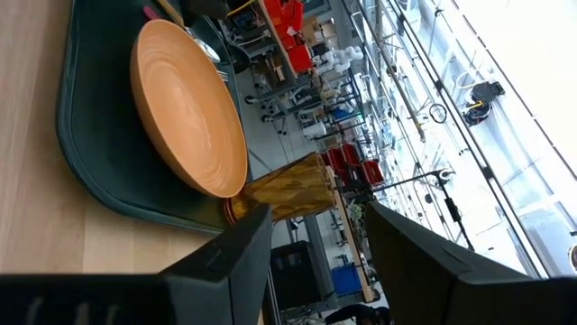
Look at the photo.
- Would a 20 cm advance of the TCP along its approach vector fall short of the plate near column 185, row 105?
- yes
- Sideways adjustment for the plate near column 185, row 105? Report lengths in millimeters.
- 160 mm to the left
